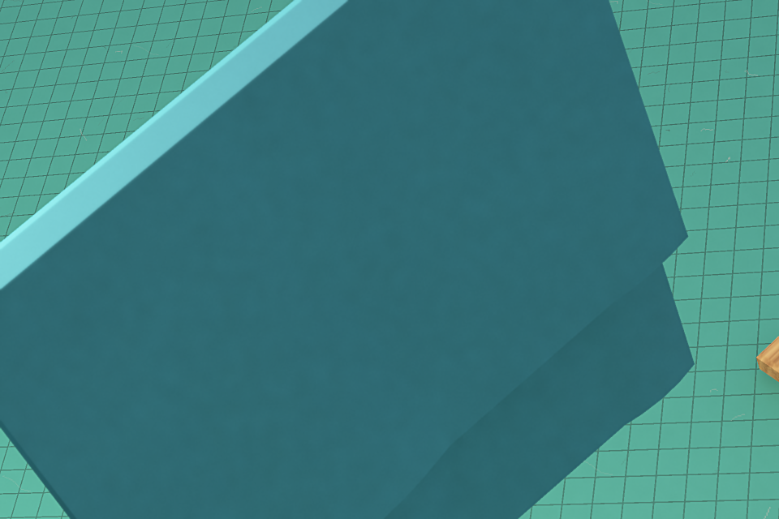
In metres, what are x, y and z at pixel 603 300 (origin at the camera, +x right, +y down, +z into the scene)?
(0.060, 0.012, 0.603)

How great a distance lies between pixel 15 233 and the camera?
1.544 ft

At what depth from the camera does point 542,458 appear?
658 millimetres

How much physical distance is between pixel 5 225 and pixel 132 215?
577 mm

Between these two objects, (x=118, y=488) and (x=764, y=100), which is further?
(x=764, y=100)

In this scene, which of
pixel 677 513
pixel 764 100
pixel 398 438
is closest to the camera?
pixel 398 438

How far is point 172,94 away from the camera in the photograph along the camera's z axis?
1.06 metres

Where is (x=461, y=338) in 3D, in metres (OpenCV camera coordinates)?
(0.019, 0.021, 0.572)

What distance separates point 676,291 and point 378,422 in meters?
0.35

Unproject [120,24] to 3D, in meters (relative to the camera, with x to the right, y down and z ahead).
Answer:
(-0.139, -0.122, 1.109)

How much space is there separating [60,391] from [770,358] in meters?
0.42

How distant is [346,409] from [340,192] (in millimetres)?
67

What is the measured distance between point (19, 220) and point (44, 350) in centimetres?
57.0

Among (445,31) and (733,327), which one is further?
(733,327)

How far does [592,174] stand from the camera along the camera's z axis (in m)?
0.57

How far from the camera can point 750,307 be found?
2.884ft

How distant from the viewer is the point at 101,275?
0.48 metres

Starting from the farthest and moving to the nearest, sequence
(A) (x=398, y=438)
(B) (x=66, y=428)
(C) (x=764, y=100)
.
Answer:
(C) (x=764, y=100) > (A) (x=398, y=438) > (B) (x=66, y=428)

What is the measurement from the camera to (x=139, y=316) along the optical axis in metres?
0.49

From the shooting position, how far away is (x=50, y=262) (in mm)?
470

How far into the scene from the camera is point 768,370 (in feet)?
2.79

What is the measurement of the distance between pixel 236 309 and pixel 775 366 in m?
0.38

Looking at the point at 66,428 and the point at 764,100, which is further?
the point at 764,100
